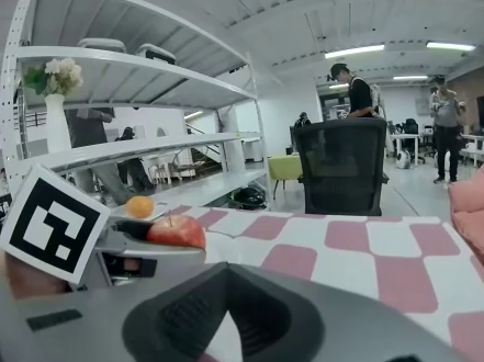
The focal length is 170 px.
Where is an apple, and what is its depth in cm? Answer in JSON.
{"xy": [178, 229], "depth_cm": 19.0}
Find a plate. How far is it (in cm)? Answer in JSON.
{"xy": [222, 248], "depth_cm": 25.7}
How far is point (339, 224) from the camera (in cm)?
25.2
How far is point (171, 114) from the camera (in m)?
3.730
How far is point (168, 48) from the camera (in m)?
1.093
